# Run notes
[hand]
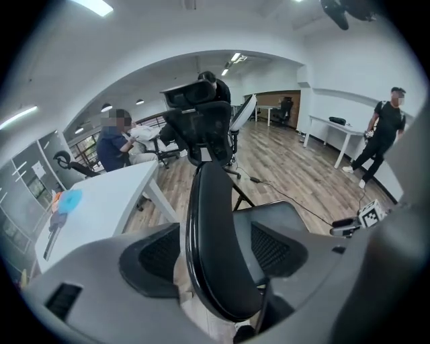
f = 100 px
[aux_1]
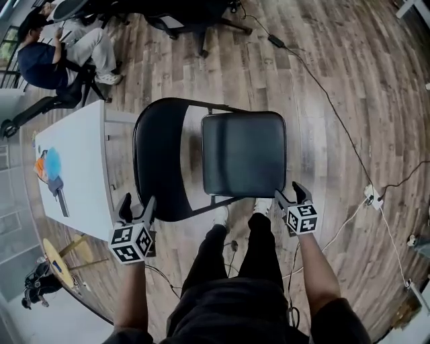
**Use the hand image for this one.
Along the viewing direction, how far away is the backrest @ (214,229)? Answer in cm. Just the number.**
17

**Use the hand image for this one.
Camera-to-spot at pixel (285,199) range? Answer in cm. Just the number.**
103

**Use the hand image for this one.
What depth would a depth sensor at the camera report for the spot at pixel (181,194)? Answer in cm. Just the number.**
132

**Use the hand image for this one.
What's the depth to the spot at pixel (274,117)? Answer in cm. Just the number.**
360

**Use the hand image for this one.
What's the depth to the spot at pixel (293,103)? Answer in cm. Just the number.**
272

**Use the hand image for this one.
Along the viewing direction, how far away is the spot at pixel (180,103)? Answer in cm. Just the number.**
53

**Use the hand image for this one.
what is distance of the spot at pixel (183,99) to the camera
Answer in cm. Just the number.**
50

